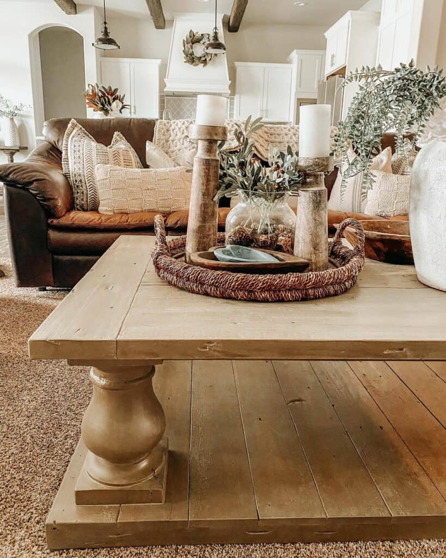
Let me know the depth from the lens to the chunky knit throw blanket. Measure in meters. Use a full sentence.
The chunky knit throw blanket is at a depth of 3.8 meters.
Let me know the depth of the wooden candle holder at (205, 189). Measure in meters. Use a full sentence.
The wooden candle holder at (205, 189) is at a depth of 1.9 meters.
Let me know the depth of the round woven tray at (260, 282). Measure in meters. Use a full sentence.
The round woven tray at (260, 282) is at a depth of 1.7 meters.
